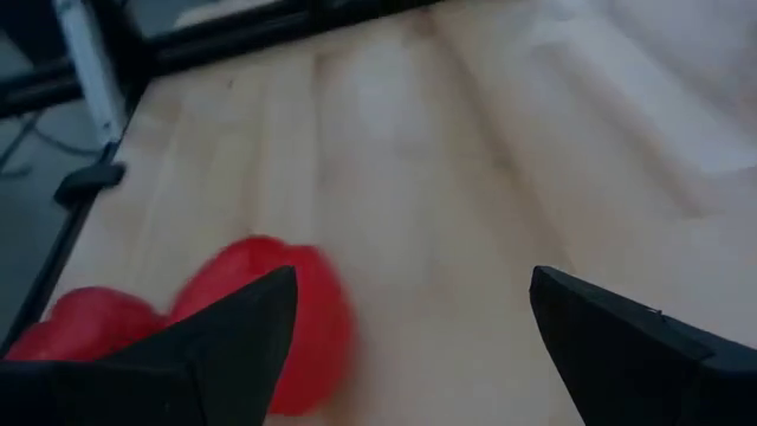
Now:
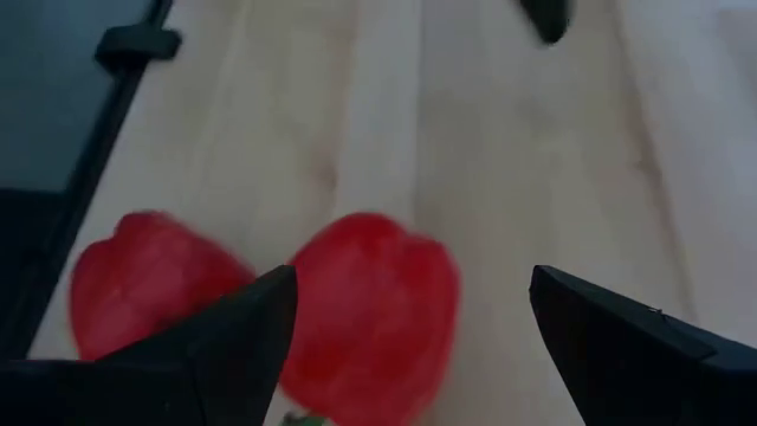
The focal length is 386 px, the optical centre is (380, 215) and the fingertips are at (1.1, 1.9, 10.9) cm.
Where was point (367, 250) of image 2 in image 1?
[247, 262]
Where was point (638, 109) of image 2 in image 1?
[488, 124]
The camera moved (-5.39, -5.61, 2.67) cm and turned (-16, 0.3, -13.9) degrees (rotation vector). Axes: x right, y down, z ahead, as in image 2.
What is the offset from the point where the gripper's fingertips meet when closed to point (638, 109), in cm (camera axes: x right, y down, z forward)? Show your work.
In image 1: (488, 124)
Lens distortion: small
Corrected for the turn = (488, 124) rotated by (16, -0.3, 13.9) degrees = (531, 33)
Parallax in x = 531 - 638 = -107 px
Pixels from centre = 531 - 380 = 151 px
Depth = (focal length × move right - pixels from centre × move ahead) / parallax = (386 × (-5.39) - 151 × 2.67) / (-107) = (-2080.54 - 403.17) / (-107) = -2483.71 / (-107) = 23.2 cm
Right of the camera ≈ 15.7 cm
Down from the camera ≈ -6.5 cm
Offset = (right, down, depth) - fingertips = (15.7, -6.5, 23.2) - (1.1, 1.9, 10.9) = (14.6, -8.4, 12.3) cm
Would the fingertips close on that exact spot? no
